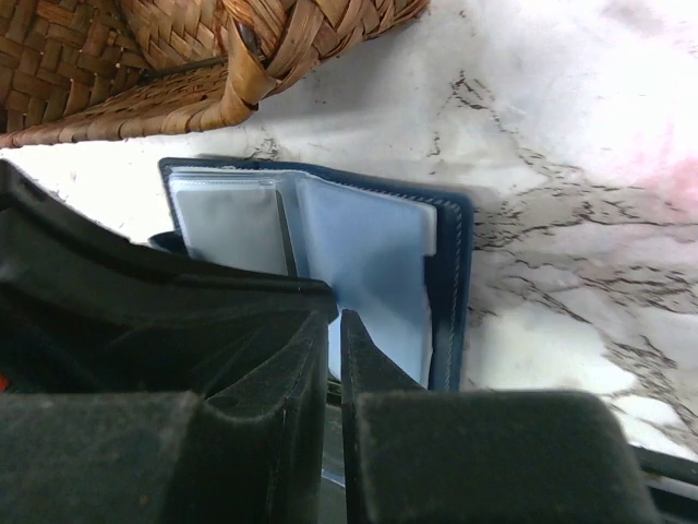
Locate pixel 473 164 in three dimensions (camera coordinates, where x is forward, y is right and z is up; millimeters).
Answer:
(137, 39, 32)

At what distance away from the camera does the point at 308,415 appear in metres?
0.085

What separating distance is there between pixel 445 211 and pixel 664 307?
0.230ft

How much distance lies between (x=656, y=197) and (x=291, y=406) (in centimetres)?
10.9

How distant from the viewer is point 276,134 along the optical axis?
0.589 ft

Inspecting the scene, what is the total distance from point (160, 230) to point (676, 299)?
0.260 meters

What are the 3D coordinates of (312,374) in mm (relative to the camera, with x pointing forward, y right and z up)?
(93, -9, -24)

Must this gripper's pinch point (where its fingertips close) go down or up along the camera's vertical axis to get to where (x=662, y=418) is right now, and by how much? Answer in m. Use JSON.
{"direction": "down", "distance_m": 0.030}

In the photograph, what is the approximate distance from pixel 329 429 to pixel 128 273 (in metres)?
0.165

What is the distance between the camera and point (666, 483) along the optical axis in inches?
5.87

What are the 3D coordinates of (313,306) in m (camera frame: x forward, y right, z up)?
(0.169, -0.015, -0.016)

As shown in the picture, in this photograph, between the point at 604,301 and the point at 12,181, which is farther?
the point at 604,301

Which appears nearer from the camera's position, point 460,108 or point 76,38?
point 460,108

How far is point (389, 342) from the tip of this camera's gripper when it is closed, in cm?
3.6

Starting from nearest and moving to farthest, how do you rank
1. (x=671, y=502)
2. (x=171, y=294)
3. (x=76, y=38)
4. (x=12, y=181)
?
(x=12, y=181)
(x=171, y=294)
(x=671, y=502)
(x=76, y=38)

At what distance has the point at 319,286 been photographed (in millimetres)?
178

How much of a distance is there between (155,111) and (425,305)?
107 mm

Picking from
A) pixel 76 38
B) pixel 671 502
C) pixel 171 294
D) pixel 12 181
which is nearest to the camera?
pixel 12 181

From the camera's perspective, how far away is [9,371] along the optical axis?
86 millimetres

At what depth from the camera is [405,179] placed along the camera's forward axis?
0.506 ft

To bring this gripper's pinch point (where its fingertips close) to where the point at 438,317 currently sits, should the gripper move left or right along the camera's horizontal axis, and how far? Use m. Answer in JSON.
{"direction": "right", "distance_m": 0.038}

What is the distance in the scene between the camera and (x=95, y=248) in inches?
4.67

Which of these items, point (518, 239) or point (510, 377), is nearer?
point (518, 239)

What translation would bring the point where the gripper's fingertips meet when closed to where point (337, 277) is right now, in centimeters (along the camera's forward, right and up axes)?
(2.8, 0.0, 1.4)

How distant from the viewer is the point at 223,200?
0.198 metres

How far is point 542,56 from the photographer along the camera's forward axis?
114 mm

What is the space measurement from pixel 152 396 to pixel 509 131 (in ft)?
0.404
